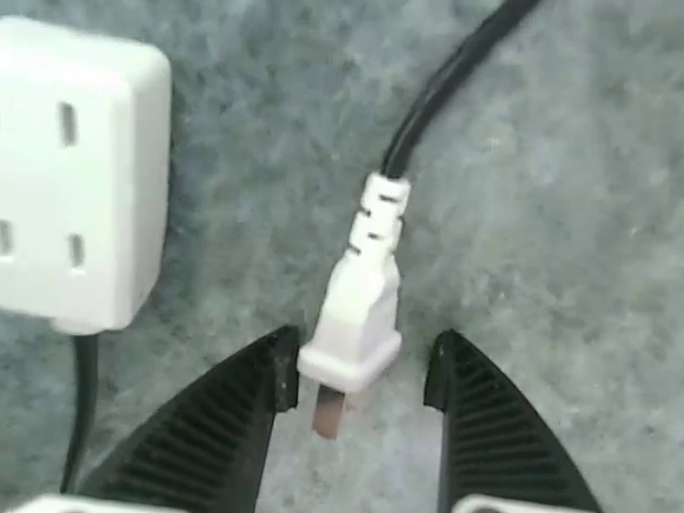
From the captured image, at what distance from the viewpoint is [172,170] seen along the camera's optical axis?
0.343ft

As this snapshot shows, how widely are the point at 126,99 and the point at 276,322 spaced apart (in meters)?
0.058

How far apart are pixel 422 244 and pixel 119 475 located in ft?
0.223

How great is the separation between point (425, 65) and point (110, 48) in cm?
5.2

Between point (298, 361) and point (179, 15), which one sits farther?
point (298, 361)

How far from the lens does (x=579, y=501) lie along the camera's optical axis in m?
0.079

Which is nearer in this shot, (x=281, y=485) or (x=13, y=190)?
(x=13, y=190)

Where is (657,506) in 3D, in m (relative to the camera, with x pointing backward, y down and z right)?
(-0.144, 0.068, 0.086)

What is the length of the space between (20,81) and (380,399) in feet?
0.320

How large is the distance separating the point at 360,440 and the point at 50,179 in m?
0.094

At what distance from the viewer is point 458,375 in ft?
0.354

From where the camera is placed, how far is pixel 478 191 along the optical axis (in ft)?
0.340

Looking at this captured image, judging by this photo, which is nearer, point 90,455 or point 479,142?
point 479,142

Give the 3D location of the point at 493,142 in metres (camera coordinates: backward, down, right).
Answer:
(-0.099, -0.021, 0.028)

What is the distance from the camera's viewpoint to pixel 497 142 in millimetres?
99

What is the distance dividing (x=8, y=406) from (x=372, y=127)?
117mm

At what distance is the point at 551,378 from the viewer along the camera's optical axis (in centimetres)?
12.4

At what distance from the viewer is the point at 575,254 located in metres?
0.109

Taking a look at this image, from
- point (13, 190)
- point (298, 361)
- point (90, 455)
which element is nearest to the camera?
point (13, 190)

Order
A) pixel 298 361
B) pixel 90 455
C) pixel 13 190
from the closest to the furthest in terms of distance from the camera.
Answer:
pixel 13 190
pixel 298 361
pixel 90 455

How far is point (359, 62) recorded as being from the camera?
94 mm

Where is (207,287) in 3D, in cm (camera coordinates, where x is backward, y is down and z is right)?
(-11.7, 0.7, -3.0)

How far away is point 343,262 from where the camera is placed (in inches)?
4.19
